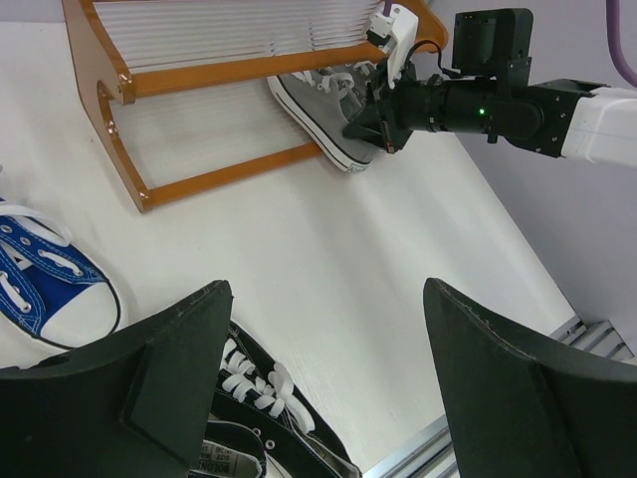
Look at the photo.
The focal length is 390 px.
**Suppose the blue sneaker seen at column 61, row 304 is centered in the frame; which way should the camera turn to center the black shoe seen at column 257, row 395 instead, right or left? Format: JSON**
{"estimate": "right"}

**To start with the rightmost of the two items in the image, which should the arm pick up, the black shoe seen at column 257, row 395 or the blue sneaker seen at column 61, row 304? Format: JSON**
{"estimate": "the black shoe"}

